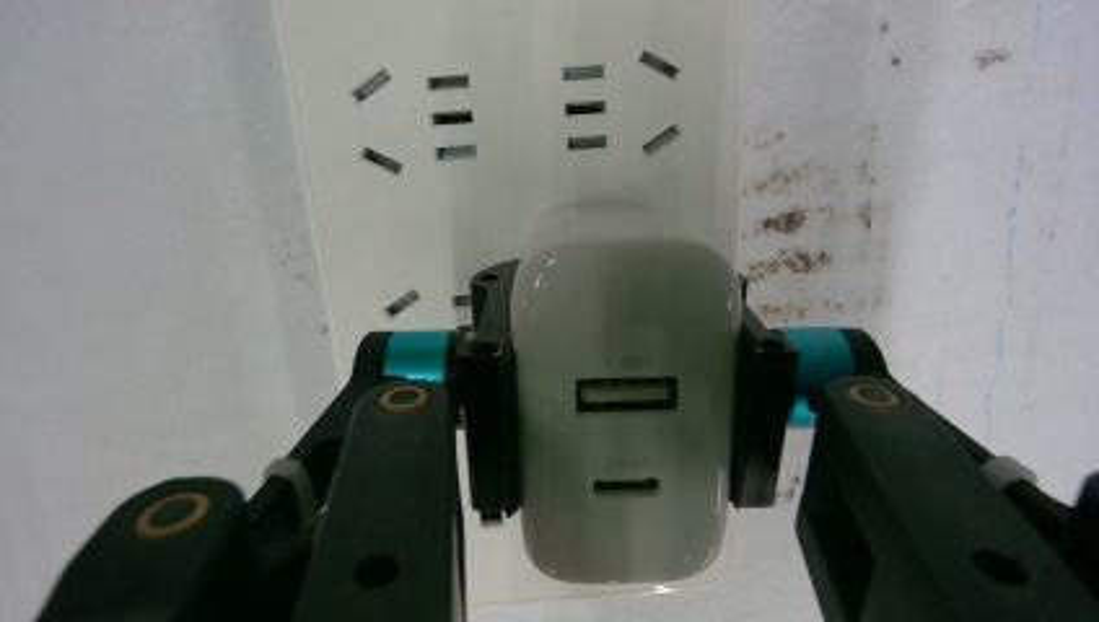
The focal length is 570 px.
> Is the white charger block located at x=628, y=301 small enough across to fit a 1.7 cm opening?
nope
> Say the depth of the white charger block located at x=628, y=301. Tell me briefly.
About 8.0 cm from the camera.
> How big is the white charger block located at x=628, y=301 along its longest side? Tell me briefly.
5.4 cm or so.
